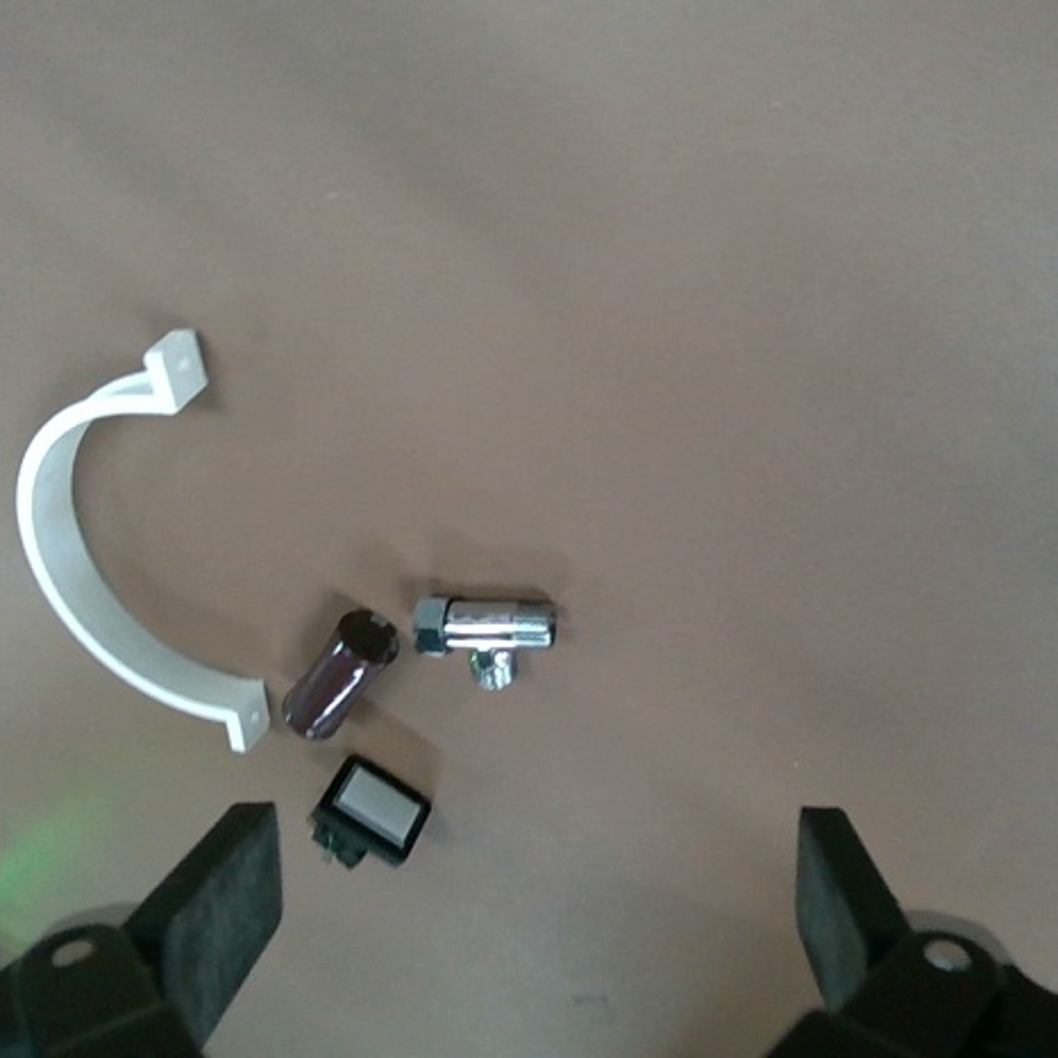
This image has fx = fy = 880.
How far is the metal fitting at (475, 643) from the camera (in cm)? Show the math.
Physical size ≈ 5.4 cm
Endpoints: (417, 641), (546, 647)
Size in pixels = √((546 - 417)² + (647 - 641)²) = 129 px
Distance from the camera = focal length · physical size / size in pixels = 880 · 5.4 / 129 = 36.8 cm
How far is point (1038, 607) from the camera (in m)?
0.34
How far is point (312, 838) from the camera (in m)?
0.46
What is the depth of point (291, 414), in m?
0.35
